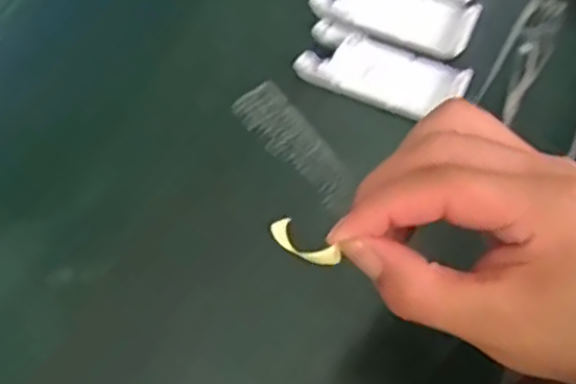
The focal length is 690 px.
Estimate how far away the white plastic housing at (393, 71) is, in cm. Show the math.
Endpoints: (313, 32), (469, 84)
Physical size ≈ 10.4 cm
Size in the image = √((469 − 313)² + (84 − 32)²) = 164 px
Distance = focal length × physical size / size in the image = 690 × 10.4 / 164 = 43.8 cm
